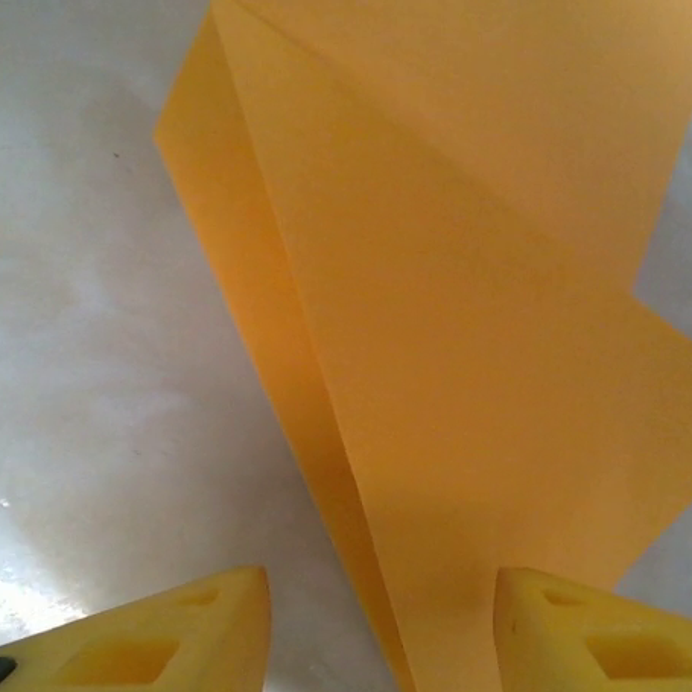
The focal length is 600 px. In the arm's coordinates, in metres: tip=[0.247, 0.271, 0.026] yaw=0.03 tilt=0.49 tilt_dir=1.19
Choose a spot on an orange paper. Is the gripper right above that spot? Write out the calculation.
Orange paper: pixel (487, 409)
Going straight down, the gripper lands at: (361, 557)
Error right in the image ≈ 0.026 m
Error up in the image ≈ 0.027 m
Image right, in the arm's axes = (cos(yaw), sin(yaw)) = (cos(0.03), sin(0.03)) = (1.000, 0.030)
Image up, in the arm's axes = (-sin(yaw), cos(yaw)) = (-0.030, 1.000)
Move = error right × image right + error up × image up = 0.026 × (1.000, 0.030) + 0.027 × (-0.030, 1.000) = (0.025, 0.028) m
New position = tip + move = (0.247, 0.271) + (0.025, 0.028) = (0.272, 0.299) m
Length of the move = √(0.025² + 0.028²) = 0.038 m
Lined up (within 0.02 m)? 0.038 ≥ 0.02, so no
